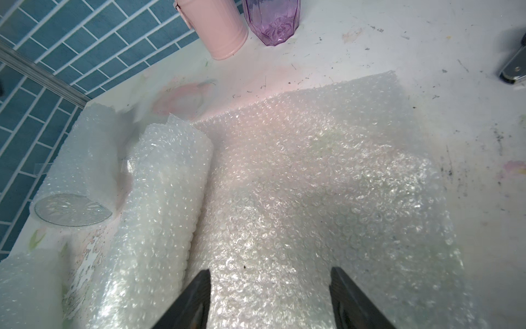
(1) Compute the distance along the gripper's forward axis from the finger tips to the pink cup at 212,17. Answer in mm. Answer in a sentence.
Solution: Along the gripper's pointing direction, the pink cup at 212,17 lies ahead of the fingertips by 336 mm.
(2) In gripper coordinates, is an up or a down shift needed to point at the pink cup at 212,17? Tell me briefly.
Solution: Move up.
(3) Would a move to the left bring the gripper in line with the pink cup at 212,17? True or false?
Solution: True
